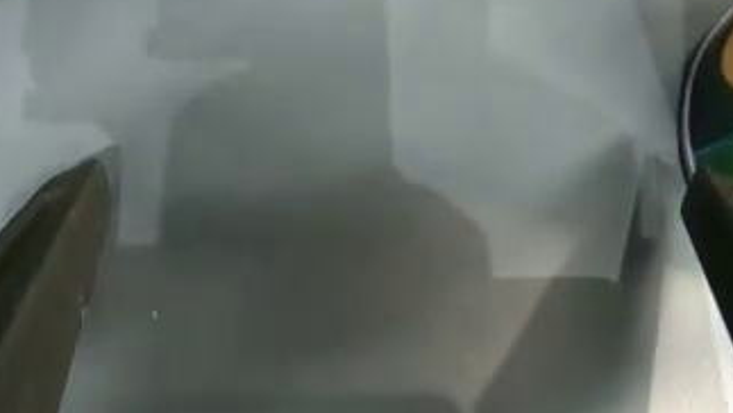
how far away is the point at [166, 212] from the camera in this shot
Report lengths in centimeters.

I'd estimate 14.1 centimeters.

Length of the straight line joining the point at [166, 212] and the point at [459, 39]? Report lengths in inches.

About 2.7 inches apart.

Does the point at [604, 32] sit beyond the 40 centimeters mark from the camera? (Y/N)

N

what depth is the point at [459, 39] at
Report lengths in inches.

Around 6.0 inches.

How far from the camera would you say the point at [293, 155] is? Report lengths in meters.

I'd say 0.145 meters.

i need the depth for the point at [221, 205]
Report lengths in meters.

About 0.142 meters from the camera.

